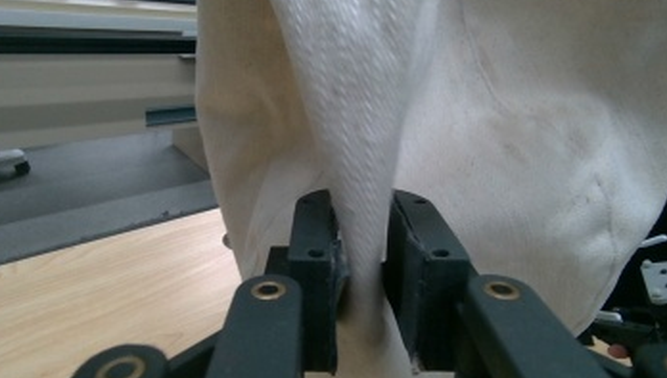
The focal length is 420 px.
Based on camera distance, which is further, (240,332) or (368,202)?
(368,202)

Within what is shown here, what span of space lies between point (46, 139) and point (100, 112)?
0.574ft

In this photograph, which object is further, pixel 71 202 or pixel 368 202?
pixel 71 202

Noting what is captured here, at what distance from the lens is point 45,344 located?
35.2 cm

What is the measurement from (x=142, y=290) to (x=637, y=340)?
464 mm

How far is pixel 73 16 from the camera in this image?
106.6 cm

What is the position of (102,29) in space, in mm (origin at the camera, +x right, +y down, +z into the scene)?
(-626, -430, 1110)

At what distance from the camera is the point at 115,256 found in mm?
467

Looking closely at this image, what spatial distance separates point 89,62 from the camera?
122.9 cm

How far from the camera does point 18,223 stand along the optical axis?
1.346 metres

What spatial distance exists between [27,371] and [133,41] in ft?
2.935

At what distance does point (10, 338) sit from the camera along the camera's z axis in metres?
0.350

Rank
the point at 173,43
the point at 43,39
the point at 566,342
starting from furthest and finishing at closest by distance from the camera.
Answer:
the point at 173,43 → the point at 43,39 → the point at 566,342

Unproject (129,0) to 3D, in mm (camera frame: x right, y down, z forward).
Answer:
(-670, -615, 1348)

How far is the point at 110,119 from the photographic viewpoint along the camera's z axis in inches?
52.82

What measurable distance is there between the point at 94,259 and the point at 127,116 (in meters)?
1.068

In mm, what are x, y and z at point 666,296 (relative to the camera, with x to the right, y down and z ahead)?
(243, 79, 309)

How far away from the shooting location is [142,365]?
5.4 centimetres

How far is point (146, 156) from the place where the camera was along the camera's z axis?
1932 mm

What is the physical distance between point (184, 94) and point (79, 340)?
1.262m

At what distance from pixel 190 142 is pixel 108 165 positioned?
1.243ft

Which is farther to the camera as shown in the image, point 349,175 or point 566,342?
point 349,175

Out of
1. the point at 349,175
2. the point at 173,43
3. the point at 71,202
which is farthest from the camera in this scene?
the point at 71,202
